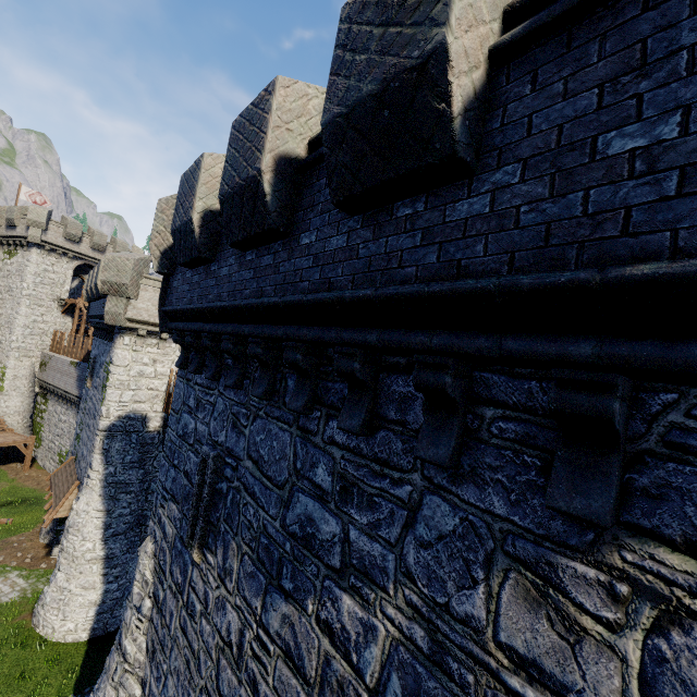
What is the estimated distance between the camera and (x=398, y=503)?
123 inches

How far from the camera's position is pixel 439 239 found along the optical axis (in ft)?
8.61

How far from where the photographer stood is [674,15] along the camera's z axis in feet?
5.73

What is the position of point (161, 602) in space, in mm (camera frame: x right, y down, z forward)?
(-3739, 5091, 6977)

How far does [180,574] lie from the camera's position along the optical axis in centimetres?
651

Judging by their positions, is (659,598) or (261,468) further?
(261,468)

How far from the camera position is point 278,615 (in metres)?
4.15

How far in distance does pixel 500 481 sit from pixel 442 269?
159 centimetres

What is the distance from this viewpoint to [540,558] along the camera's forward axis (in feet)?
7.35

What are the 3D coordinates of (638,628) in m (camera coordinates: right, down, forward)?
(1.55, 1.49, 1.86)

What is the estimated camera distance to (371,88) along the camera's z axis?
267 centimetres

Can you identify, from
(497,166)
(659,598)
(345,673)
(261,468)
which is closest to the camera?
(659,598)

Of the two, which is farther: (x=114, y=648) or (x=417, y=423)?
(x=114, y=648)

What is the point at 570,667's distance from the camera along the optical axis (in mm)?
2045

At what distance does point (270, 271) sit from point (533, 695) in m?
4.54

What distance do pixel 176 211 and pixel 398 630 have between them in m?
7.38

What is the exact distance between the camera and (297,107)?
4.30m

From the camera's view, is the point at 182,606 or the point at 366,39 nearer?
the point at 366,39

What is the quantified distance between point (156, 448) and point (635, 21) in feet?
67.8

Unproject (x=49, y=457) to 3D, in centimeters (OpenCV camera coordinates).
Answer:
(-2651, 971, 3091)

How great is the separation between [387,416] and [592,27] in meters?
3.05

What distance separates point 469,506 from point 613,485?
3.29 feet

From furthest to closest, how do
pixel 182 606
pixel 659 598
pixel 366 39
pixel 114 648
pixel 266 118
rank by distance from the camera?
pixel 114 648 → pixel 182 606 → pixel 266 118 → pixel 366 39 → pixel 659 598
